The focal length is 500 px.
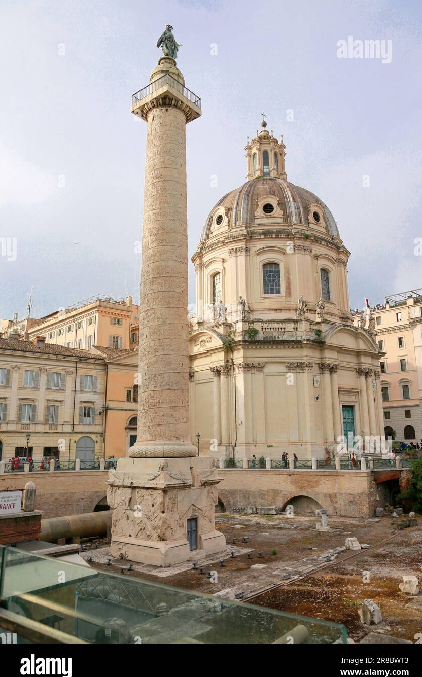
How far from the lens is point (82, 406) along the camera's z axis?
39180 mm

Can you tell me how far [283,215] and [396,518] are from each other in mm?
23792

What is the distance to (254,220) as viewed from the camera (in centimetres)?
3942

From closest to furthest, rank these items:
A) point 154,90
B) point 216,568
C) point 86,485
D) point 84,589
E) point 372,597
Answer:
point 84,589, point 372,597, point 216,568, point 154,90, point 86,485

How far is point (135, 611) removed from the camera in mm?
6121

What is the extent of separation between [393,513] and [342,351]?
45.6ft

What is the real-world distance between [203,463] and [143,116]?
1431cm

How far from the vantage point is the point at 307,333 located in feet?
115

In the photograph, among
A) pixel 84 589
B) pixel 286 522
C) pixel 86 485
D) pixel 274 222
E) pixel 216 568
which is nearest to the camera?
pixel 84 589

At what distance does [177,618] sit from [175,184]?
1658cm

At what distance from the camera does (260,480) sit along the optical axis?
30095 mm

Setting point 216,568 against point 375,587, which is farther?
point 216,568

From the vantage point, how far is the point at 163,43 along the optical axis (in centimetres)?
2128

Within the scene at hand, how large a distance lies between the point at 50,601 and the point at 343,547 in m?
14.8

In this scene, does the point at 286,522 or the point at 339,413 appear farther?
the point at 339,413

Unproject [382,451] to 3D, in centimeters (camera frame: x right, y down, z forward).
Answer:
(1210, 797, 3534)

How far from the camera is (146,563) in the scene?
1655 centimetres

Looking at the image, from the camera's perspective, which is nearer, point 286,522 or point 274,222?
point 286,522

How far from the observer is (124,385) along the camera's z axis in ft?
137

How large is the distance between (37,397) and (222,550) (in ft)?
75.0

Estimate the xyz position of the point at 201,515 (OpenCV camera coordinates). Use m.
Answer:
(-0.35, 6.38, 18.13)

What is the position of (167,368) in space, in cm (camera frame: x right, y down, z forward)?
(-158, 109, 1811)

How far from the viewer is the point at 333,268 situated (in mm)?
41009
